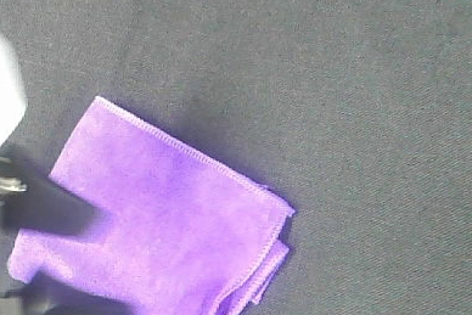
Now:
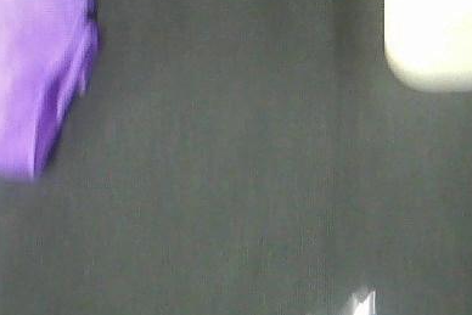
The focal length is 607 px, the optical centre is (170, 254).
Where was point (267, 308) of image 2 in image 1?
out of view
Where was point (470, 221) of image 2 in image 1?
out of view
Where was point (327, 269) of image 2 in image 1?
out of view
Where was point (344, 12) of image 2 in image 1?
out of view
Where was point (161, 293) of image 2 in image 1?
out of view
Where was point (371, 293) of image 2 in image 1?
out of view
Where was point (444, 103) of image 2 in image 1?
out of view
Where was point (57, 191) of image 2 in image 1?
out of view
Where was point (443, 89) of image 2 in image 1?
out of view
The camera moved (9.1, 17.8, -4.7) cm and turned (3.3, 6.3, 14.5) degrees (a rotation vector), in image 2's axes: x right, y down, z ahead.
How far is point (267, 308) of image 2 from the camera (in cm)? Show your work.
In image 1: out of view, so can't triangulate
Estimated depth: about 41.1 cm
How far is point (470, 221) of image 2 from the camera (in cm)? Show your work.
In image 1: out of view, so can't triangulate
Estimated depth: about 39.5 cm
